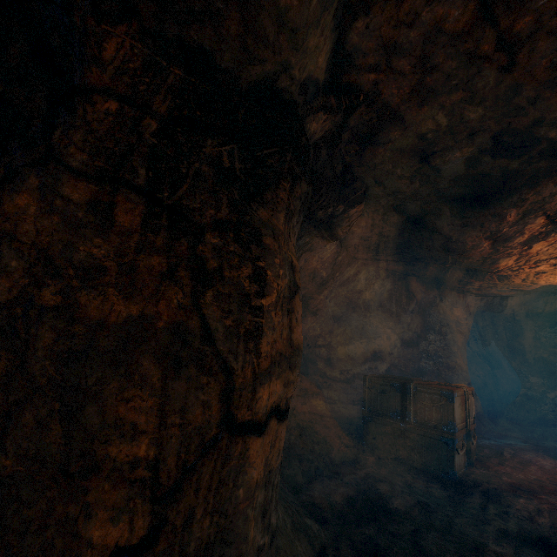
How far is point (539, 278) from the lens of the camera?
730 cm

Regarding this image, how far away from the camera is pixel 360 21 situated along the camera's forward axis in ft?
8.32

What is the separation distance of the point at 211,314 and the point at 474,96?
3.76 m

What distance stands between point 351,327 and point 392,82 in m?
8.48

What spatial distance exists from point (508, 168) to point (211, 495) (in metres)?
5.47

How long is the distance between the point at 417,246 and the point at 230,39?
6.18 m

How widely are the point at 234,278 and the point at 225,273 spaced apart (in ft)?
0.24

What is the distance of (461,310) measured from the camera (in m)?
10.7

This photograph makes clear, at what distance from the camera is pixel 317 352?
955 cm

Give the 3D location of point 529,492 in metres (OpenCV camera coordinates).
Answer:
(4.66, 3.96, 5.16)

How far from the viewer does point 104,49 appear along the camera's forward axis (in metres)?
1.88

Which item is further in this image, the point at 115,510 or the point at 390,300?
the point at 390,300

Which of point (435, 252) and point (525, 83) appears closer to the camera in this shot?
point (525, 83)

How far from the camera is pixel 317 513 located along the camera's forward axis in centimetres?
401

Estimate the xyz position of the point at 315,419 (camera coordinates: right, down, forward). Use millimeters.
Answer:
(826, 3140, 6223)

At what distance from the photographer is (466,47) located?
270cm

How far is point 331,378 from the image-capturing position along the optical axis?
988 centimetres

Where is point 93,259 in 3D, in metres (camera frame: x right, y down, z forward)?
(-1.30, -0.13, 1.96)

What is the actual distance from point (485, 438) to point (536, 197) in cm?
867

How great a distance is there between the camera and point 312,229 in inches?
206

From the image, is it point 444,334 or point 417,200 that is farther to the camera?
point 444,334

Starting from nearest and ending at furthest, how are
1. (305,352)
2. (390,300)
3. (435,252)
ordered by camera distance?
1. (435,252)
2. (305,352)
3. (390,300)

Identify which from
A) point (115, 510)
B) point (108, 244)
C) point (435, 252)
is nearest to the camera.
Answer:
point (115, 510)
